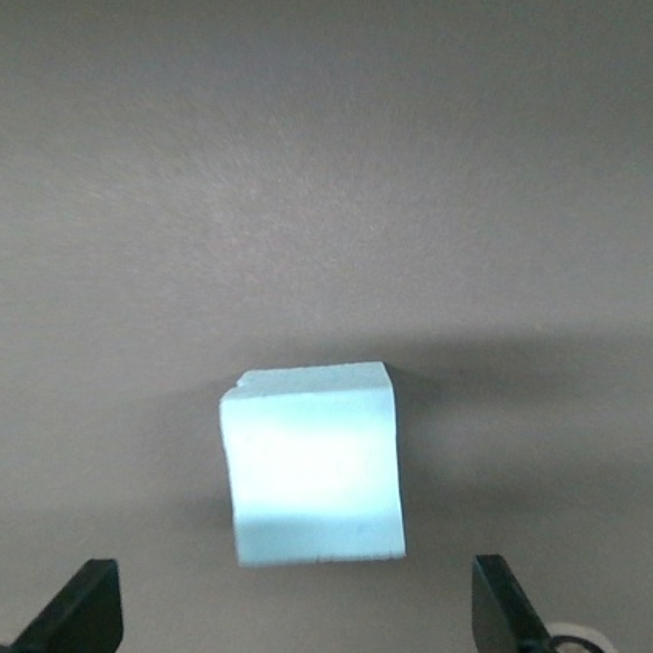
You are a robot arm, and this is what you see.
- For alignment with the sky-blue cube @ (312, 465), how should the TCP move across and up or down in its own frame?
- right 0.002m; up 0.027m
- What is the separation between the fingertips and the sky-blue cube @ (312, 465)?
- 0.048m
